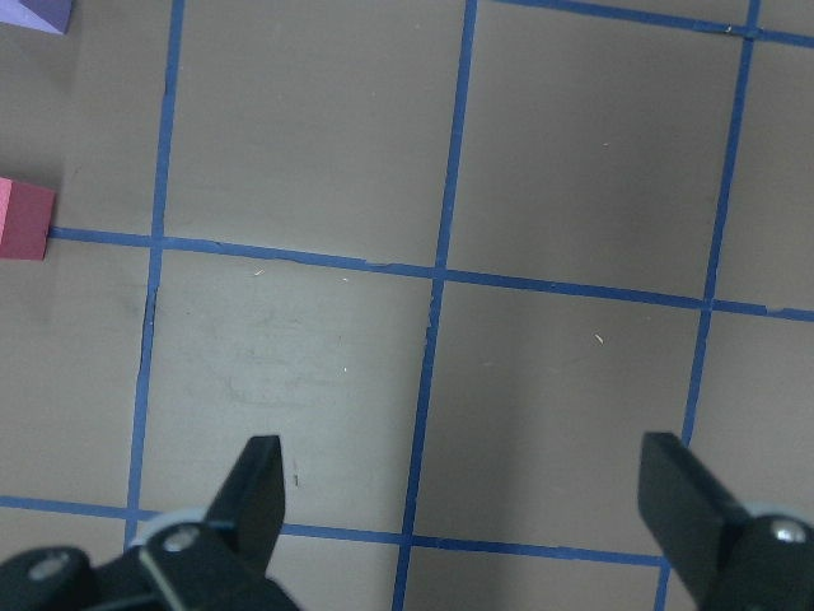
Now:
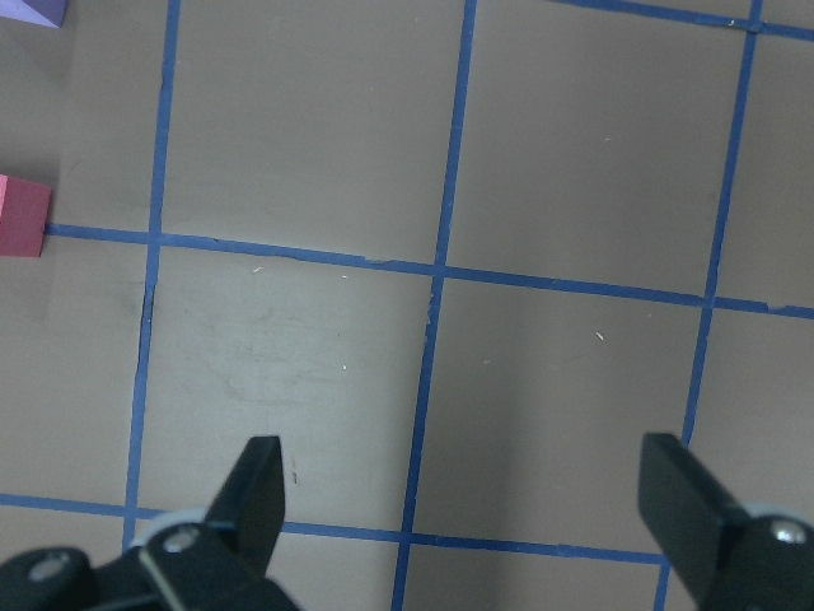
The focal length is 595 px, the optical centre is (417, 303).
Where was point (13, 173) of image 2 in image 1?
[17, 177]
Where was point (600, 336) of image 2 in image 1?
[600, 339]
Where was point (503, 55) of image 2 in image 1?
[502, 60]
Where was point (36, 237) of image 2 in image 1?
[39, 240]
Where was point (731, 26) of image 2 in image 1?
[729, 32]
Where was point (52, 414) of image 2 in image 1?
[55, 416]
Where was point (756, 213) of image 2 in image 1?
[753, 216]
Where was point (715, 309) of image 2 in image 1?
[714, 312]
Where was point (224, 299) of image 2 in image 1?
[226, 302]
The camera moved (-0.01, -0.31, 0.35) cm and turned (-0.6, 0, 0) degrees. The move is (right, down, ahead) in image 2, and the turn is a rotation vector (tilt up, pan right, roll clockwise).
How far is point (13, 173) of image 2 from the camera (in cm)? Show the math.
Match in image 1: (17, 177)
Lens distortion: small
Corrected for the turn = (17, 177) rotated by (0.6, 0, 0) degrees = (16, 170)
Disparity in x = 16 - 13 = 3 px, too small to triangulate
Depth by eye ≈ 48.6 cm
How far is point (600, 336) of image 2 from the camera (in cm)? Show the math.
Match in image 1: (600, 339)
Lens distortion: small
Corrected for the turn = (600, 339) rotated by (0.6, 0, 0) degrees = (600, 333)
Disparity in y = 333 - 336 = -3 px, too small to triangulate
Depth by eye ≈ 52.0 cm
